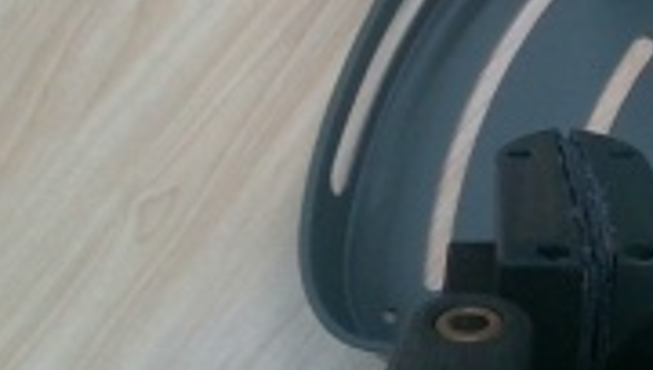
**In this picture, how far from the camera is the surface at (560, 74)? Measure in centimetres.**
25.3 cm

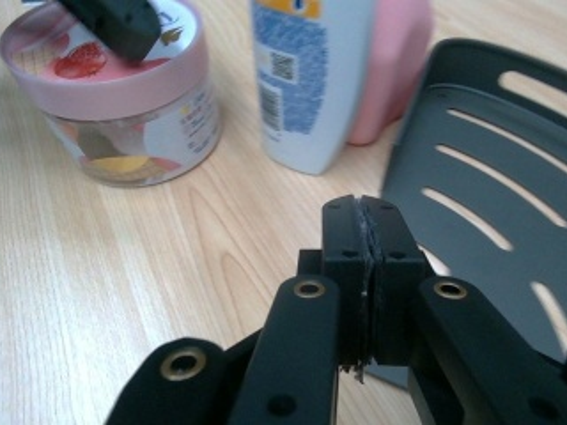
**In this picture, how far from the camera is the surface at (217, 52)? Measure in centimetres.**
31.8 cm

